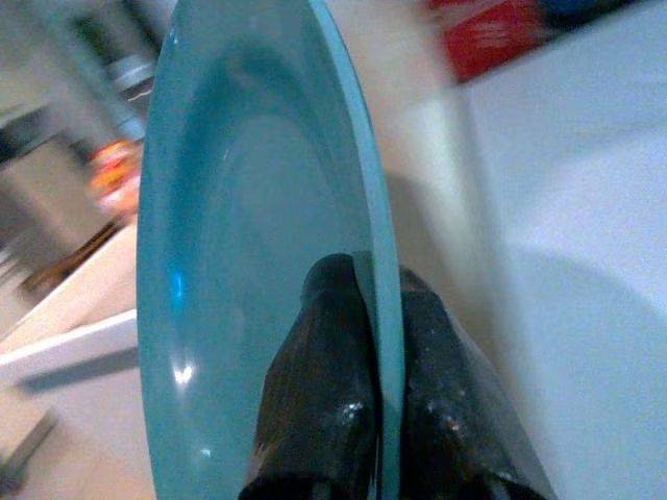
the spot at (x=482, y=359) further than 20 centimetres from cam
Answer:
No.
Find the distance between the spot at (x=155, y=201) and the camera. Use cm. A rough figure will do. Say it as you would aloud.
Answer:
Twenty centimetres.
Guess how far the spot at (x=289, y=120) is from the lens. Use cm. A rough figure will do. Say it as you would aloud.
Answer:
Twelve centimetres.
